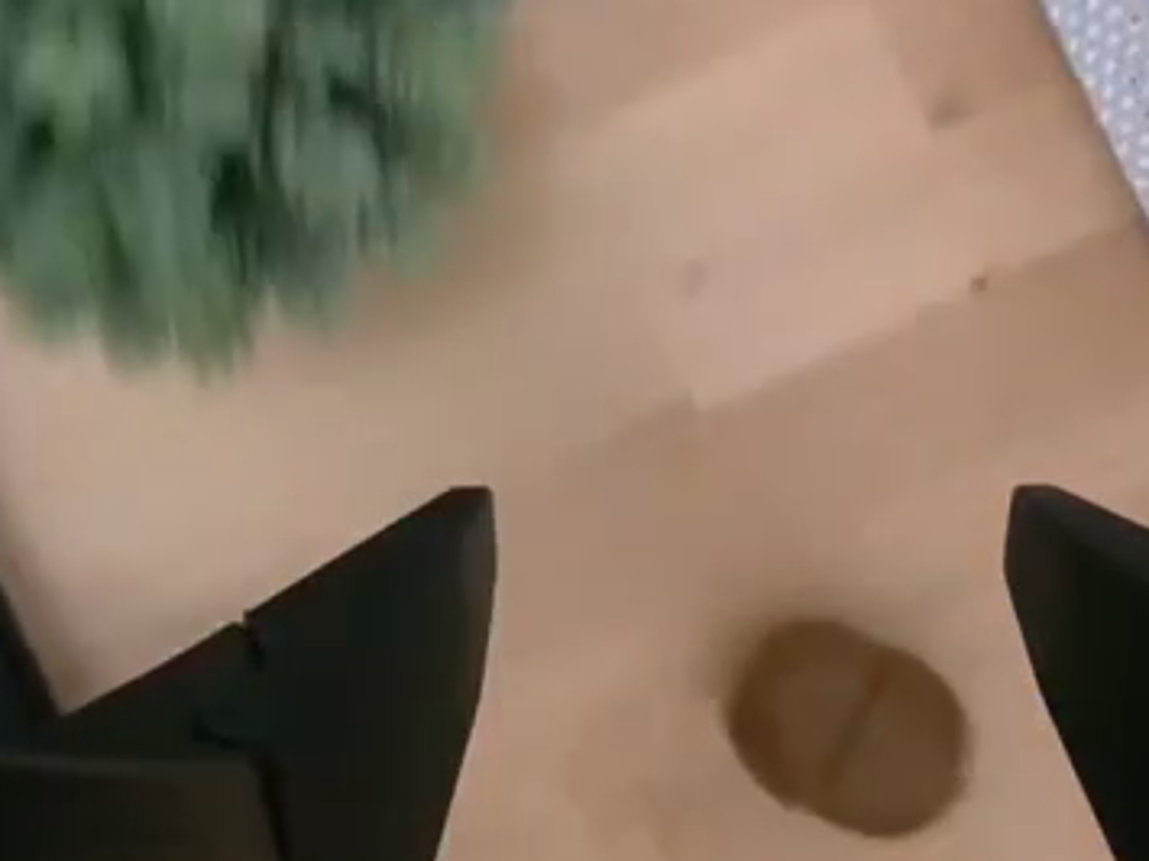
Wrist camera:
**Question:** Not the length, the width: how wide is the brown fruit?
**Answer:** around 73 mm

